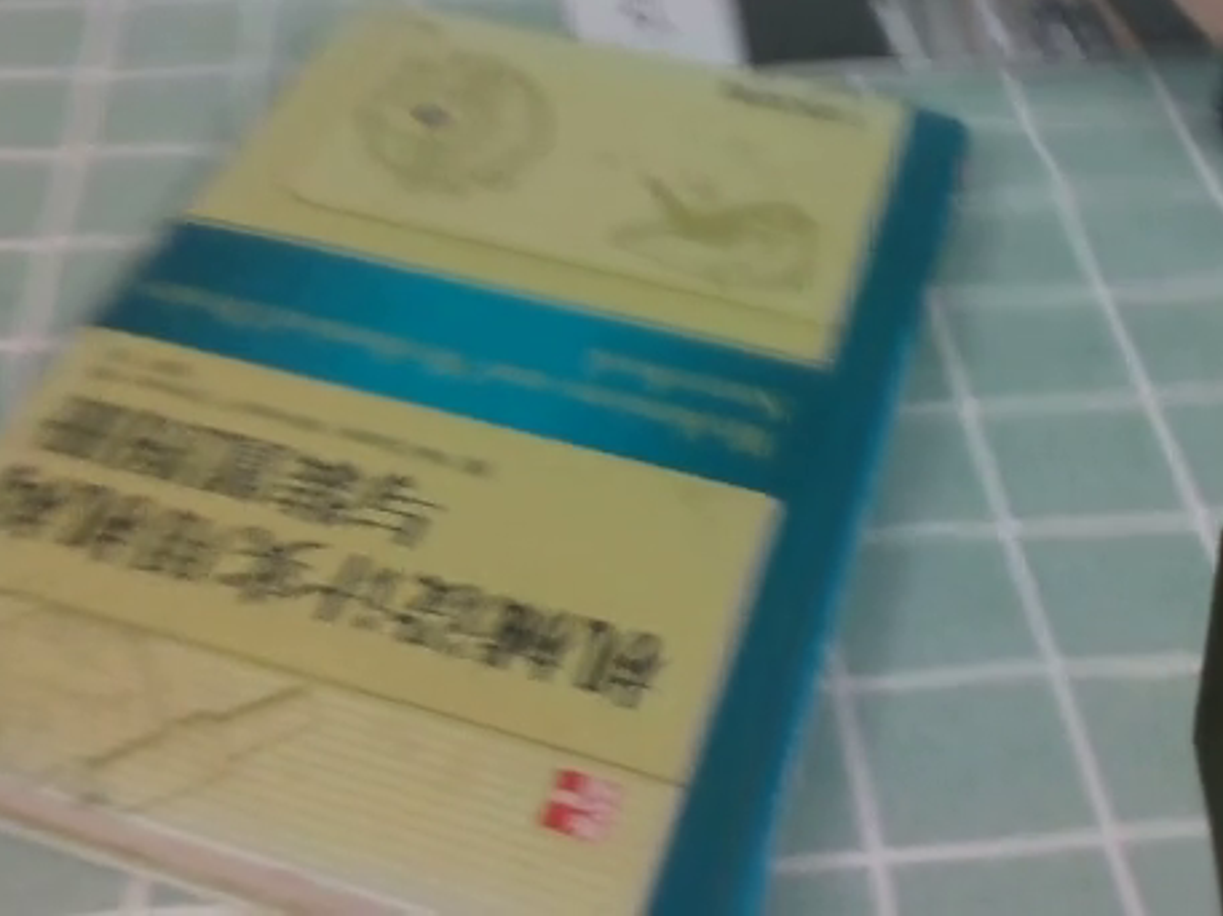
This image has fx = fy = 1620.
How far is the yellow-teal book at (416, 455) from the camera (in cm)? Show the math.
Real size: about 20.5 cm
Opposite edges: (60, 356), (841, 573)
Size in the image = sqrt((841 - 60)^2 + (573 - 356)^2) = 811 px
Depth = focal length * real size / size in the image = 1620 * 20.5 / 811 = 40.9 cm
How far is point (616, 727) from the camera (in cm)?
33.7
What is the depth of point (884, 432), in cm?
40.6
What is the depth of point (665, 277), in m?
0.44
